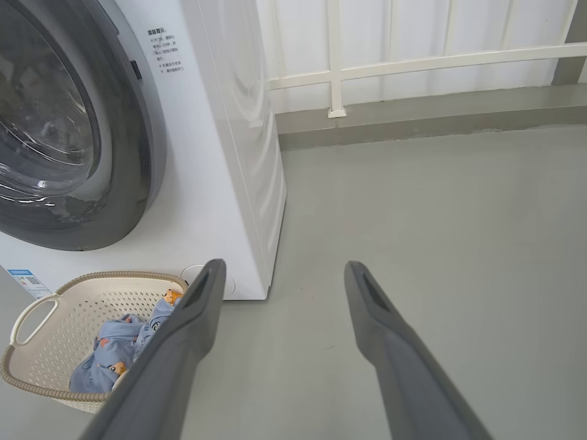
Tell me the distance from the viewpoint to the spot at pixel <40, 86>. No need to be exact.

Approx. 42 cm

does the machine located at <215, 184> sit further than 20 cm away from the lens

Yes

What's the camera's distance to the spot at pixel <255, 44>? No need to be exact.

Approx. 60 cm

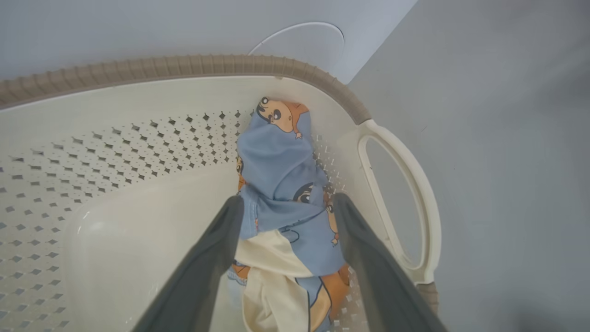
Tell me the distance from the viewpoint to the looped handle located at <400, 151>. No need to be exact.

Approx. 14 cm

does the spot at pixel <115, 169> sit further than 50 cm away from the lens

No

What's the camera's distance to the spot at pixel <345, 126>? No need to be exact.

Approx. 16 cm

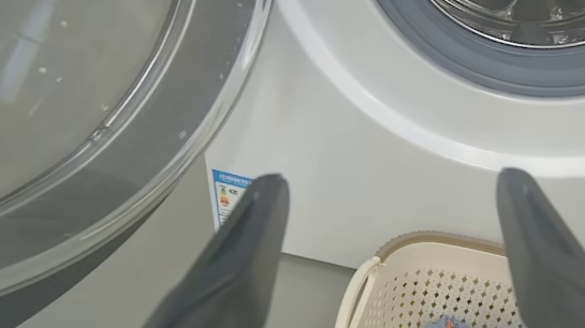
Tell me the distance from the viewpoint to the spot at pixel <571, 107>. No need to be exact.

Approx. 43 cm

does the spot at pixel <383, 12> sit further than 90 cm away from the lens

No

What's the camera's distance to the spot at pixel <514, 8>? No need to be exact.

Approx. 43 cm

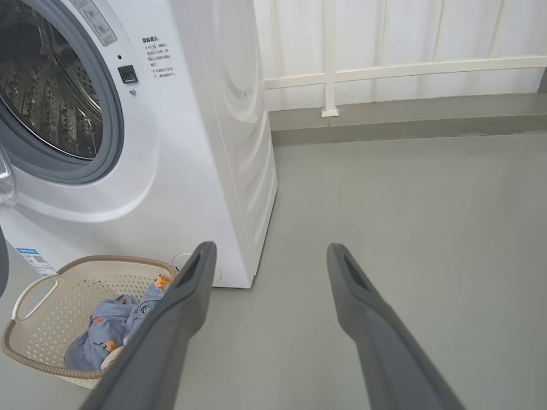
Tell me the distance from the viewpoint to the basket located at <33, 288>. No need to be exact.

Approx. 51 cm

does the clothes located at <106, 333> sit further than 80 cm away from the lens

No

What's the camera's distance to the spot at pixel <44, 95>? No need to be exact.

Approx. 57 cm

